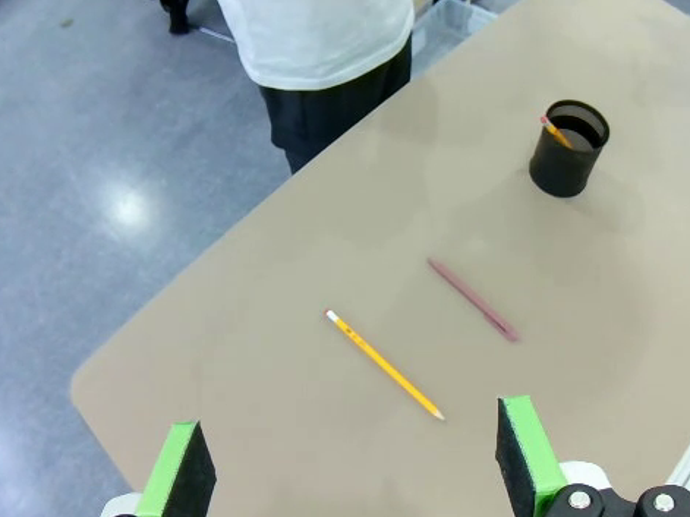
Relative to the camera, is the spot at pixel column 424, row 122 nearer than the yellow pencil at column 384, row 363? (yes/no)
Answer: no
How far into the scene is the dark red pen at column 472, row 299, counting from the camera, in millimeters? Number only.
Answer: 607
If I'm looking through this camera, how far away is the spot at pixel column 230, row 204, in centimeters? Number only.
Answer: 183.5
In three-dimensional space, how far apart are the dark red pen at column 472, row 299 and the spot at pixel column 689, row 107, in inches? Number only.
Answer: 20.3
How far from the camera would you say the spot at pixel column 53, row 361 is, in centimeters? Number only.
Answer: 162.6
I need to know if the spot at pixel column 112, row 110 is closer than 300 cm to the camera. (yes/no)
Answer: yes
